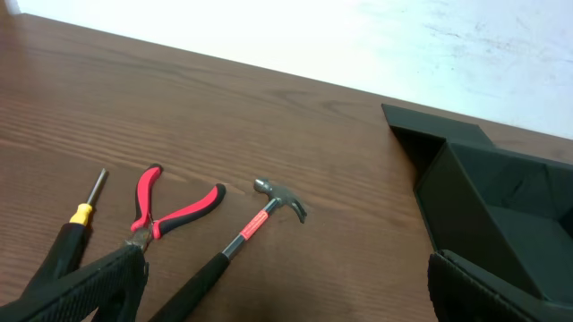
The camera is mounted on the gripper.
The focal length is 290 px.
Q: Tap the screwdriver located at <60, 264> on its side nearest the hammer located at <180, 305>. Does it scoot left or right as the camera sees it?
A) right
B) left
A: B
Q: Which vertical line of a 3x3 composition grid lies farther from the screwdriver located at <60, 264>: left or right?
A) right
B) left
A: A
